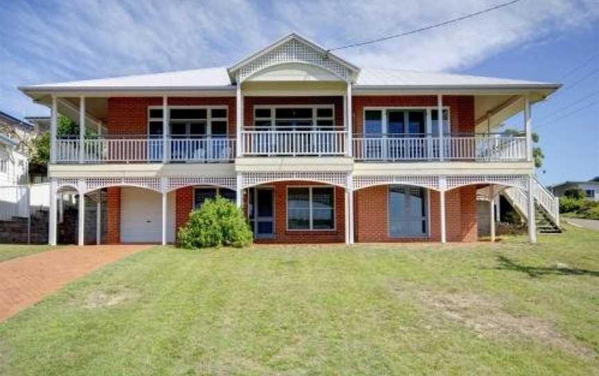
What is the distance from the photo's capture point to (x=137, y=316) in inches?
277

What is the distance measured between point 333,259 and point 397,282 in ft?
9.39

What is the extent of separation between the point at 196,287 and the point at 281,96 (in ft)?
32.4

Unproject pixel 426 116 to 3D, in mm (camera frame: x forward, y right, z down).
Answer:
(17266, 4647, -2596)

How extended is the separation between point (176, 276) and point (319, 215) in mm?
8211

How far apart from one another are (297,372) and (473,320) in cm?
309

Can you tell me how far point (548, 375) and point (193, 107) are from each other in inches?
582

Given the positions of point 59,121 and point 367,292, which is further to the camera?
point 59,121

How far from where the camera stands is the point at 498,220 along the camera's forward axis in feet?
79.4

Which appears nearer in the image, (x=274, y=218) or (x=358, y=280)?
(x=358, y=280)

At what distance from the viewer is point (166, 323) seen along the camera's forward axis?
6719 millimetres

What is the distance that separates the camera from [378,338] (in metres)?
6.14

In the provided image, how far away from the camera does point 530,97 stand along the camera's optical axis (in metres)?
16.3

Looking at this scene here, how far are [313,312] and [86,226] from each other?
53.8ft

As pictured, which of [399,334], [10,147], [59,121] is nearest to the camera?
[399,334]

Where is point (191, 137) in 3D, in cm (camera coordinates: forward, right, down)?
(1736, -398, -185)

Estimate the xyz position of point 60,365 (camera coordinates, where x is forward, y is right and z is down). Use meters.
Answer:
(5.26, -2.66, 1.98)

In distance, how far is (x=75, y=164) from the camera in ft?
51.4

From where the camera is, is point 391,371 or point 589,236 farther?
point 589,236

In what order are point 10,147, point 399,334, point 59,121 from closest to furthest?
point 399,334, point 10,147, point 59,121

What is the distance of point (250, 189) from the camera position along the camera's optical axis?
1745cm

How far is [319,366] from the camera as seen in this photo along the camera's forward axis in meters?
5.27

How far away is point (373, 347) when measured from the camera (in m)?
5.83
